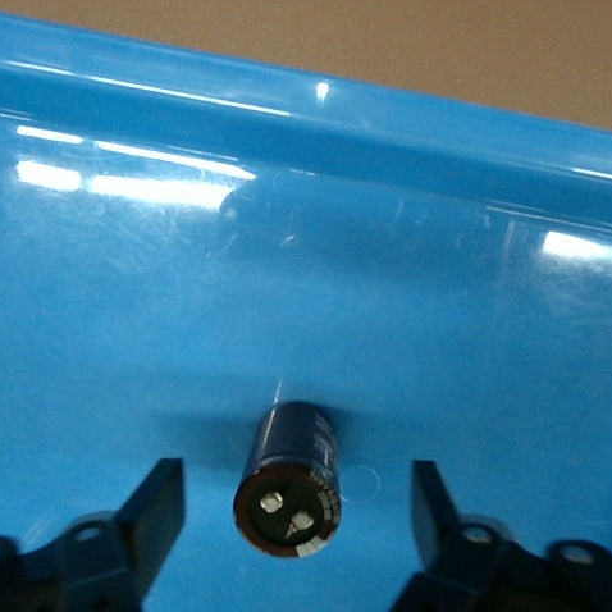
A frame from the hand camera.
Operator: Would swinging the camera left bring the blue tray at column 172, row 241 closer to the middle of the image?
Robot: Yes
Operator: Would it be wrong to say the part of the blue tray at column 172, row 241 is in the left half of the picture?
Robot: No
